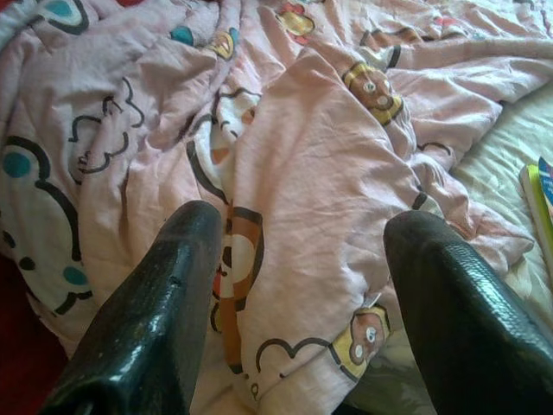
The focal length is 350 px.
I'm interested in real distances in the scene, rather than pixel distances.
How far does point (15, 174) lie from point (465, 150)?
0.51 m

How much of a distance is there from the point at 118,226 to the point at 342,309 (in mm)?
235

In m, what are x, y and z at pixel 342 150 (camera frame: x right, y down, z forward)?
(0.063, -0.054, 0.335)

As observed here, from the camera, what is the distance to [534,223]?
1.267 feet

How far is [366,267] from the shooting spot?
30.2 cm

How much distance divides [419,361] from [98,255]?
36.1cm

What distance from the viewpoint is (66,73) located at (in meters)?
0.38

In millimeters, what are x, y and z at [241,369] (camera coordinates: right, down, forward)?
(-32, 147, 319)

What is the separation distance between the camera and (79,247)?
38.4cm

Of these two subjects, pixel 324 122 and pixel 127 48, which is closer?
pixel 324 122

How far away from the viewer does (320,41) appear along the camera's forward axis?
1.331ft

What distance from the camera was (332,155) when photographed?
0.34 m

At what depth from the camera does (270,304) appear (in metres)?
0.29

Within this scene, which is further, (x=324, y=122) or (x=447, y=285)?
(x=324, y=122)

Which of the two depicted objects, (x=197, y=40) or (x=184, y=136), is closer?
(x=184, y=136)

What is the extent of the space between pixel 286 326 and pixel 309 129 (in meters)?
0.18

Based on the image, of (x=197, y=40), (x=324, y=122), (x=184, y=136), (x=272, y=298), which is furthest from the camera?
(x=197, y=40)

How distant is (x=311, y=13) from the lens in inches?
26.39

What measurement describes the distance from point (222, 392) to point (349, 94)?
1.093ft

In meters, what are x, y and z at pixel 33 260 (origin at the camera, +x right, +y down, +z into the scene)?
(-0.282, 0.062, 0.408)

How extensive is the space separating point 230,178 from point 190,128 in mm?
97

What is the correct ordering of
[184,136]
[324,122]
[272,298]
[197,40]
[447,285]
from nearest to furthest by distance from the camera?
[447,285] → [272,298] → [324,122] → [184,136] → [197,40]

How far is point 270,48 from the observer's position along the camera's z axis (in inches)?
21.34
